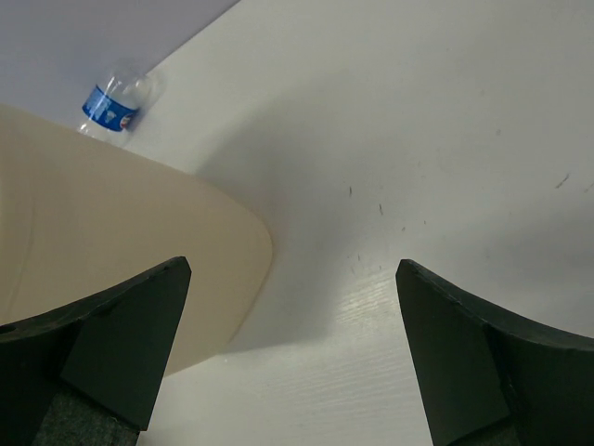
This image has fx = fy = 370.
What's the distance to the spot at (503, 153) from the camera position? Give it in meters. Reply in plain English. The depth of the spot at (503, 153) is 0.310 m.
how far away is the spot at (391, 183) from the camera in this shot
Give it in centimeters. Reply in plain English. The spot at (391, 183) sits 35.1 cm from the camera.
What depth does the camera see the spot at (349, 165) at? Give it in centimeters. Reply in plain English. The camera is separated from the spot at (349, 165) by 37.2 cm.
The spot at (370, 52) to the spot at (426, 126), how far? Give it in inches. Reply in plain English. As the crow flies, the spot at (370, 52) to the spot at (426, 126) is 4.1 in.
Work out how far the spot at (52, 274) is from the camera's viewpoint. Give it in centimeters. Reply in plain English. The camera sees the spot at (52, 274) at a depth of 18.4 cm.
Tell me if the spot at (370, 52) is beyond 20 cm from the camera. Yep.
